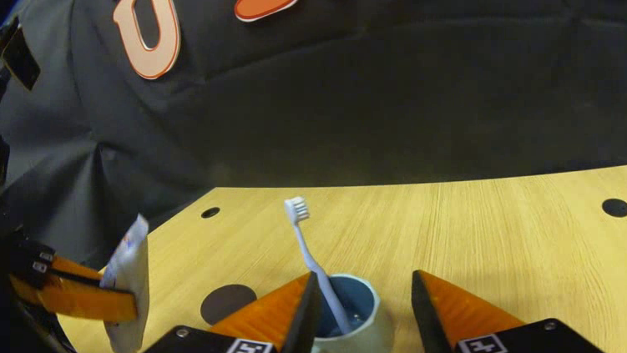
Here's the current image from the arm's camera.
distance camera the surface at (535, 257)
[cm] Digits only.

23.8

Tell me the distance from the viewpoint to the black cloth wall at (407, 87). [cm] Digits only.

36.2

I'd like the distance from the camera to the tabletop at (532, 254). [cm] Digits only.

24.5

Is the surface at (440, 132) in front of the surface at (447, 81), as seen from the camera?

no

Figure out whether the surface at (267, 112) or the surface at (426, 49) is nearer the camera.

surface at (426, 49)

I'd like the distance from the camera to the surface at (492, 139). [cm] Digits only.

34.9

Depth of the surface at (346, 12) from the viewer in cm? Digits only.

32.9

